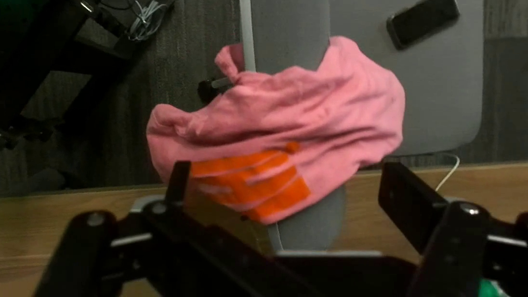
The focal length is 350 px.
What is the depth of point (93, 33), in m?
1.255
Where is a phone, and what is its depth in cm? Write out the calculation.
Location: (423, 18)
Edge pixels: (389, 36), (456, 3)
Size in the image = sqrt((456 - 389)^2 + (36 - 3)^2) = 75 px
Real size ≈ 16.0 cm
Distance from the camera = focal length * real size / size in the image = 350 * 16.0 / 75 = 74.7 cm
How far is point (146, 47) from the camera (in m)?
1.306
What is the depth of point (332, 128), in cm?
26.8
